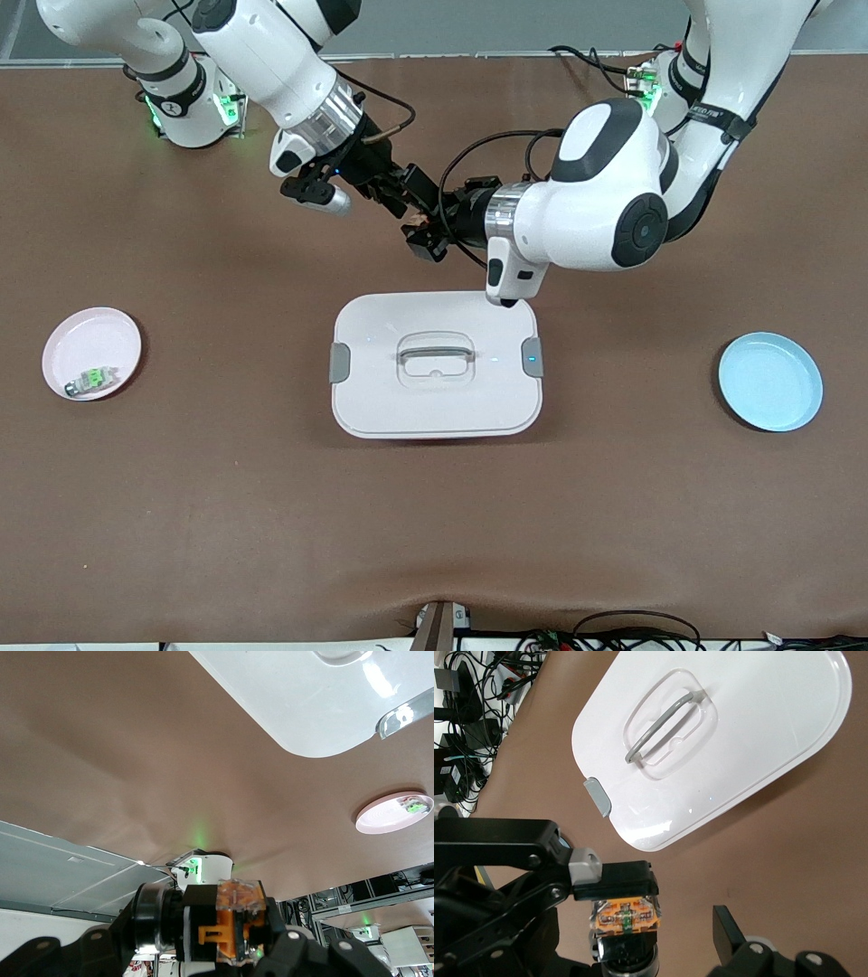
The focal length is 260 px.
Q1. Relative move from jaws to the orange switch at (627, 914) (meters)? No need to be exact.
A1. left 0.01 metres, then down 0.03 metres, then forward 0.05 metres

